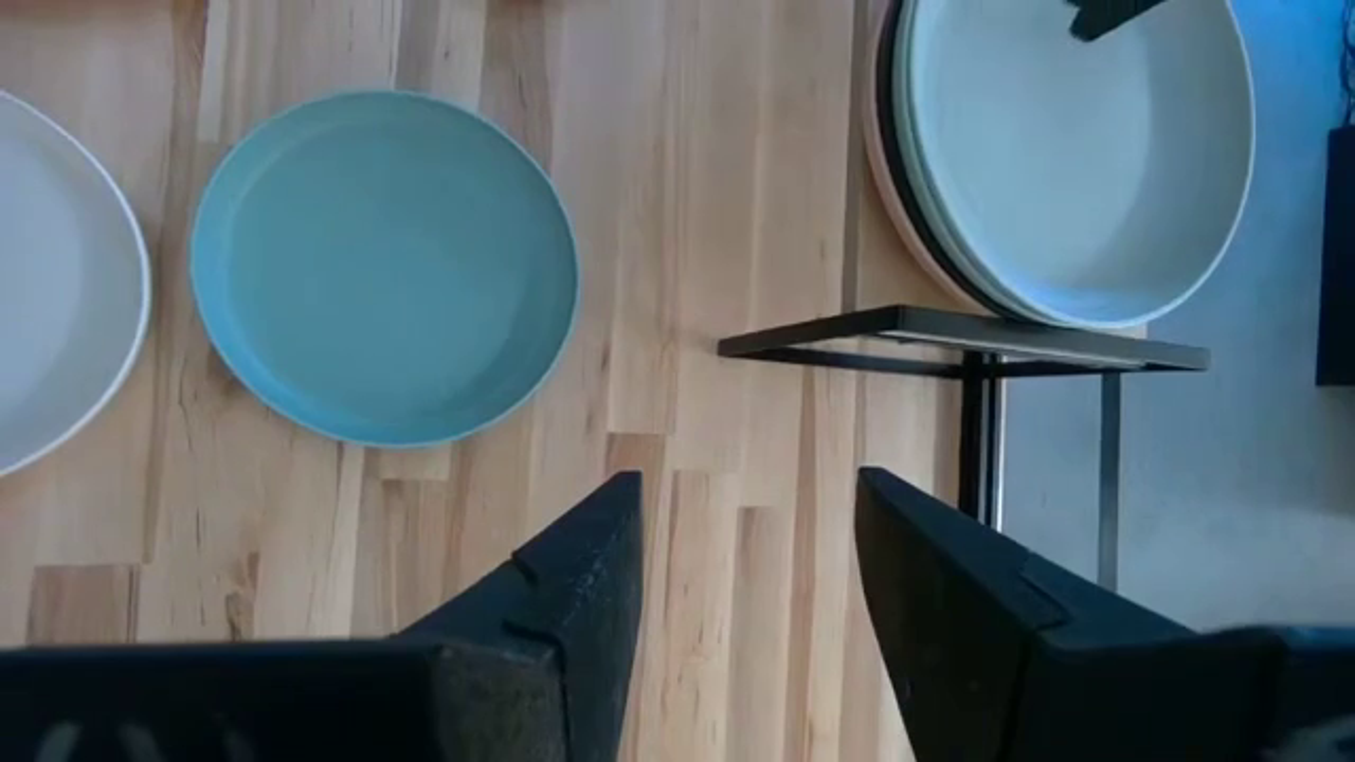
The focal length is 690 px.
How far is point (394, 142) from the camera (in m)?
0.37
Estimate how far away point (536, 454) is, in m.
0.40
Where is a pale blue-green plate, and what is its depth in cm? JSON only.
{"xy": [384, 267], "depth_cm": 36.8}
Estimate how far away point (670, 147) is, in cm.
43.6
